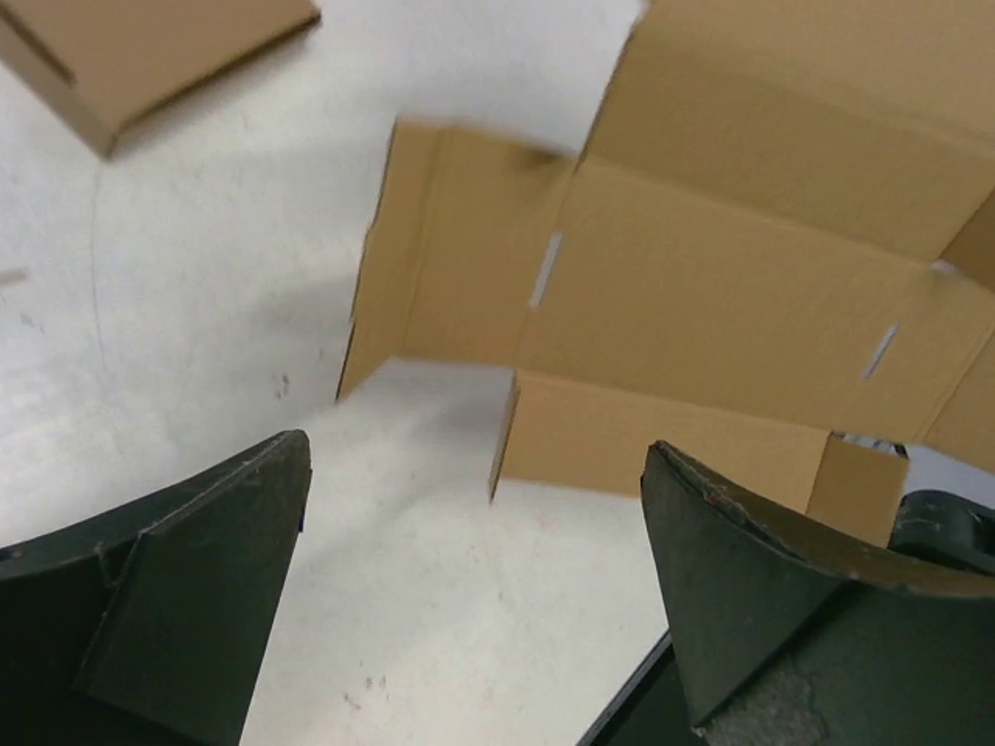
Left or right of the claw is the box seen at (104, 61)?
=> In the photo, the box seen at (104, 61) is found to the left of the gripper.
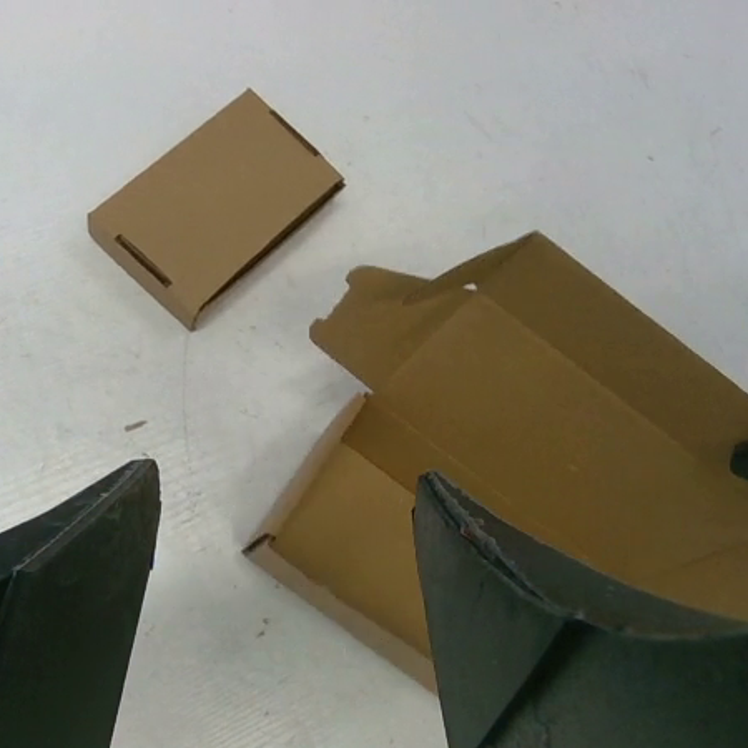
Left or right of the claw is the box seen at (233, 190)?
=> In the photo, the box seen at (233, 190) is found to the left of the gripper.
